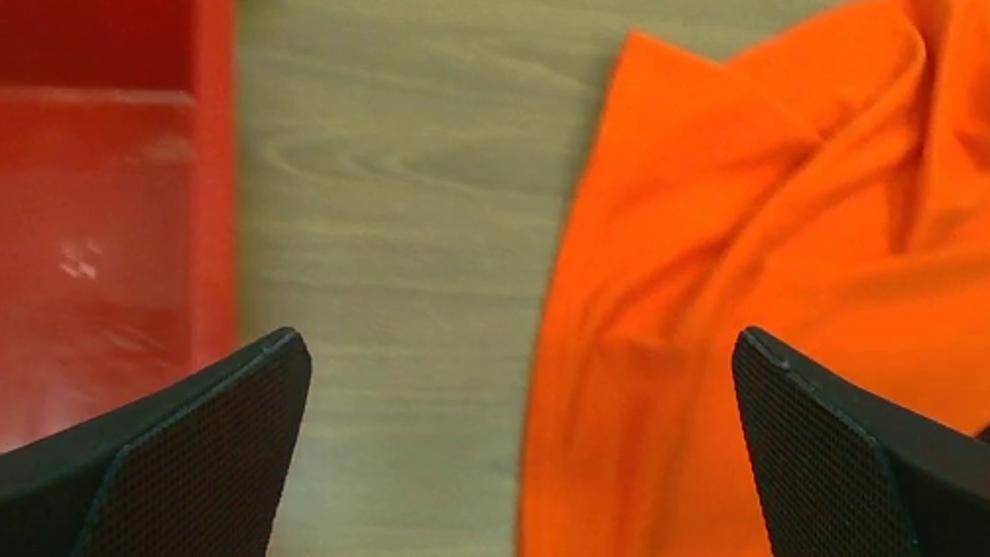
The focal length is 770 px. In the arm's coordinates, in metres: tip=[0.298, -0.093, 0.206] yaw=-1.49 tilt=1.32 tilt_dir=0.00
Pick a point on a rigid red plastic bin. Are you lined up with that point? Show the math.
Rigid red plastic bin: pixel (73, 63)
Spot straight below the gripper: (396, 481)
Gap right in the picture ~ -0.150 m
Gap up in the picture ~ 0.162 m
Picture right, in the arm's axes = (cos(yaw), sin(yaw)) = (cos(-1.49), sin(-1.49)) = (0.081, -0.997)
Picture up, in the arm's axes = (-sin(yaw), cos(yaw)) = (0.997, 0.081)
Move = gap right * picture right + gap up * picture up = -0.150 * (0.081, -0.997) + 0.162 * (0.997, 0.081) = (0.149, 0.163) m
Goal = tip + move = (0.298, -0.093) + (0.149, 0.163) = (0.447, 0.070) m
Length of the move = sqrt(0.149**2 + 0.163**2) = 0.221 m
Lined up (within 0.02 m)? 0.221 >= 0.02, so no
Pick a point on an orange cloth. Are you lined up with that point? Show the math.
Orange cloth: pixel (890, 189)
Spot straight below the gripper: (396, 481)
Gap right in the picture ~ 0.269 m
Gap up in the picture ~ 0.171 m
Picture right, in the arm's axes = (cos(yaw), sin(yaw)) = (cos(-1.49), sin(-1.49)) = (0.081, -0.997)
Picture up, in the arm's axes = (-sin(yaw), cos(yaw)) = (0.997, 0.081)
Move = gap right * picture right + gap up * picture up = 0.269 * (0.081, -0.997) + 0.171 * (0.997, 0.081) = (0.192, -0.254) m
Goal = tip + move = (0.298, -0.093) + (0.192, -0.254) = (0.490, -0.347) m
Length of the move = sqrt(0.192**2 + (-0.254)**2) = 0.318 m
Lined up (within 0.02 m)? 0.318 >= 0.02, so no
